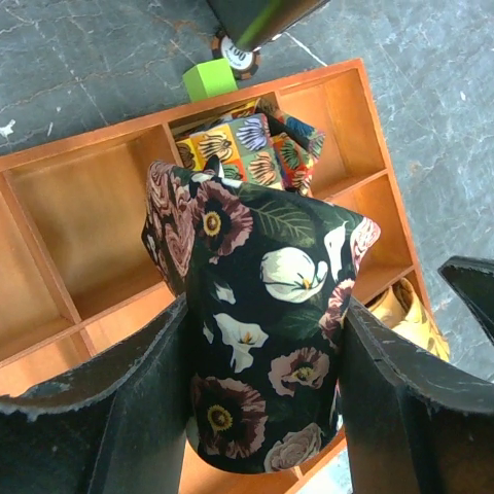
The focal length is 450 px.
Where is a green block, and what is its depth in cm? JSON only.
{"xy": [209, 79], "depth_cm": 28.9}
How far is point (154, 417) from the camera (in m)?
0.09
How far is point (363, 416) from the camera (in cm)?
9.7
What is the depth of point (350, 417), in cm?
11.4
